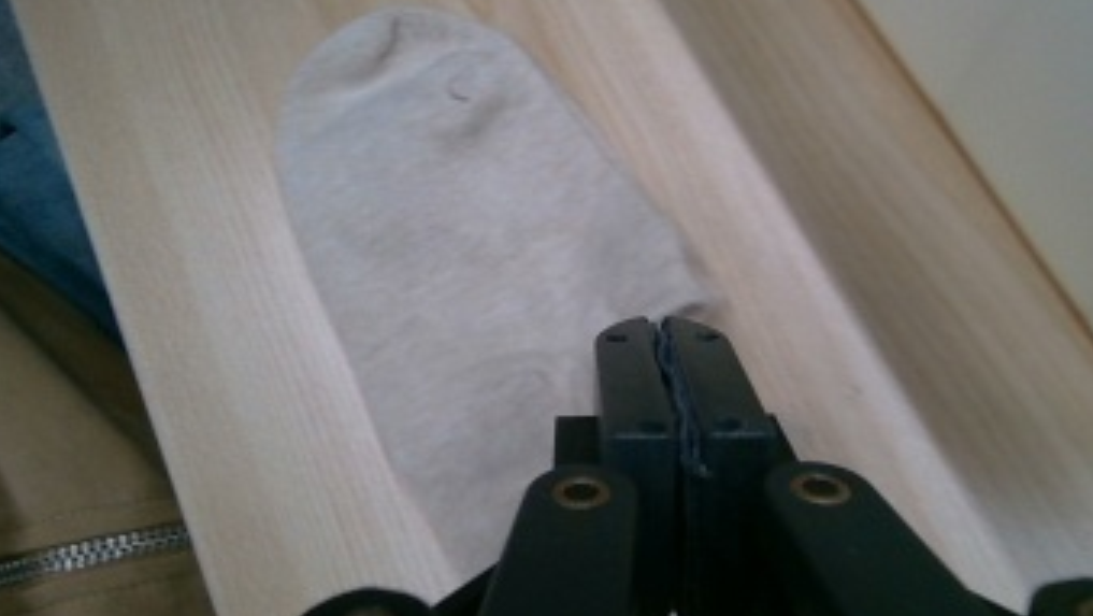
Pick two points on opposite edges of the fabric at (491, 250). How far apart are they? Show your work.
Real size ≈ 8.4 cm
Edges: (344, 340), (622, 171)
Size in pixels = √((622 - 344)² + (340 - 171)²) = 325 px
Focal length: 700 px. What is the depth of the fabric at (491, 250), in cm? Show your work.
Distance from the camera = focal length · real size / size in pixels = 700 · 8.4 / 325 = 18.1 cm
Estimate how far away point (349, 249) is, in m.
0.184
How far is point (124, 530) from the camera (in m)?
0.191
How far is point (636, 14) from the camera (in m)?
0.191
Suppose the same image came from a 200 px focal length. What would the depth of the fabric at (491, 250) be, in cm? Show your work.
Distance from the camera = focal length · real size / size in pixels = 200 · 8.4 / 325 = 5.2 cm
